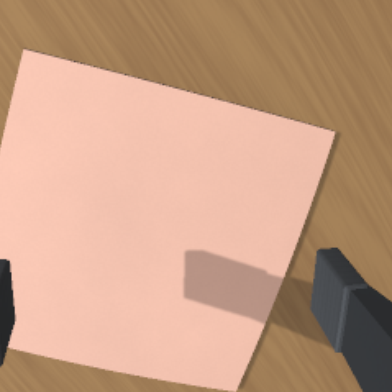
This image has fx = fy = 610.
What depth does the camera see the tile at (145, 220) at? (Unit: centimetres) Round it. 18
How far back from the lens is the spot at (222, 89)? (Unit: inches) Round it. 7
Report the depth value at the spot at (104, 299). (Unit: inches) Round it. 7
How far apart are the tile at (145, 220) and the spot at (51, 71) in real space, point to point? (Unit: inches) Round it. 2
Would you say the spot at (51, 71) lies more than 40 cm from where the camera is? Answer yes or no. no
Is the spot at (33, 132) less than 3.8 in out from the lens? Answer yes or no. no
